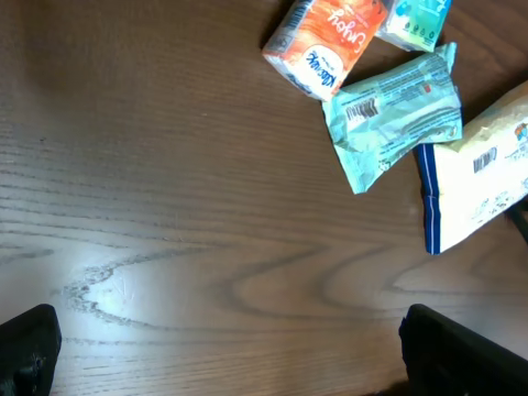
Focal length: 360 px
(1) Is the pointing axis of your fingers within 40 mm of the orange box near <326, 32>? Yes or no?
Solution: no
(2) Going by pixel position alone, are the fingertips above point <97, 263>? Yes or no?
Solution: No.
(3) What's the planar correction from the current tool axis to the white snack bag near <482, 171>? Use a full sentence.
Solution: It's 226 mm right and 43 mm down in the gripper's frame.
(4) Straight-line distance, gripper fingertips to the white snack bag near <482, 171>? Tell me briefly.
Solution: Approximately 320 mm.
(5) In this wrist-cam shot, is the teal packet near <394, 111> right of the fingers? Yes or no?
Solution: yes
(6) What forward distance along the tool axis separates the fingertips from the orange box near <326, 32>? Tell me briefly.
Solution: That'd be 170 mm.
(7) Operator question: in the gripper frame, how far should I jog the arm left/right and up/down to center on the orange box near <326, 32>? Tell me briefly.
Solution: Move the gripper 61 mm right and 68 mm up.
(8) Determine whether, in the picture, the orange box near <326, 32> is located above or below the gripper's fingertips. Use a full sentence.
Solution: The orange box near <326, 32> appears above the gripper's fingertips in the picture.
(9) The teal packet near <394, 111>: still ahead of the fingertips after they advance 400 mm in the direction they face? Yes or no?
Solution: no
